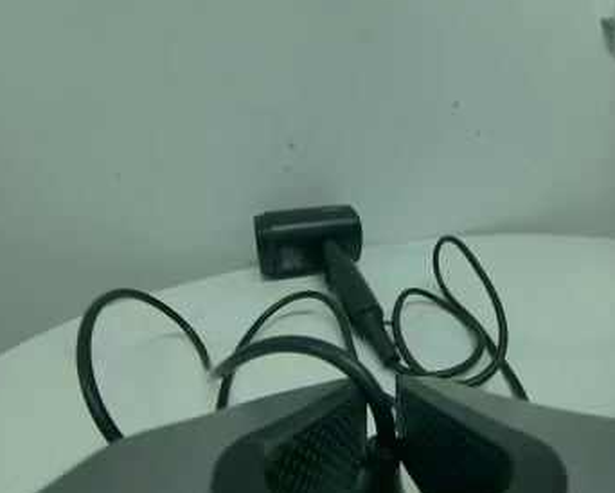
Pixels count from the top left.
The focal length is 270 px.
From where the picture was taken, pixel (520, 303) is about 8.5 in away.
Along the camera's viewing axis, pixel (171, 313) is 8.8 in out.
From where the picture was taken, pixel (310, 76) is about 11.9 in away.
The camera is separated from pixel (328, 96) by 12.3 in.
The camera is separated from pixel (488, 371) by 5.3 in.
In camera coordinates, pixel (578, 72) has a depth of 12.9 in.
